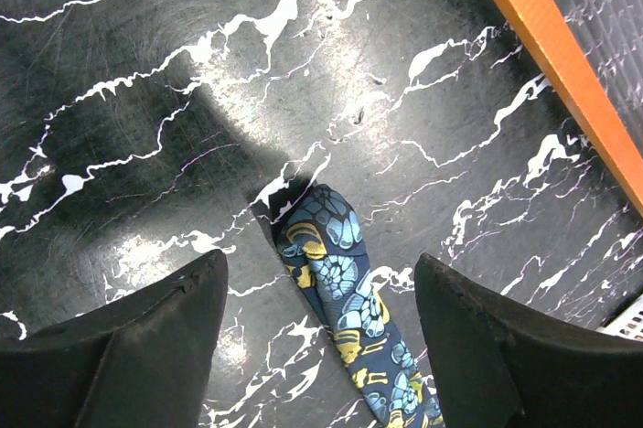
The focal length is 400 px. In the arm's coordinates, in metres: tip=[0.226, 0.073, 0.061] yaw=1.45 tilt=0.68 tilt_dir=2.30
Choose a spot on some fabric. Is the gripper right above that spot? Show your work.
Fabric: at (320, 245)
Where the gripper would land: (298, 239)
Gap right in the picture ~ 0.009 m
Gap up in the picture ~ -0.004 m
Picture right, in the arm's axes = (cos(yaw), sin(yaw)) = (cos(1.45), sin(1.45)) = (0.121, 0.993)
Picture up, in the arm's axes = (-sin(yaw), cos(yaw)) = (-0.993, 0.121)
Move = gap right * picture right + gap up * picture up = 0.009 * (0.121, 0.993) + (-0.004) * (-0.993, 0.121) = (0.005, 0.008) m
New position = tip + move = (0.226, 0.073) + (0.005, 0.008) = (0.231, 0.081) m
Distance to move = sqrt(0.005**2 + 0.008**2) = 0.009 m
Lined up (within 0.02 m)? 0.009 < 0.02, so yes
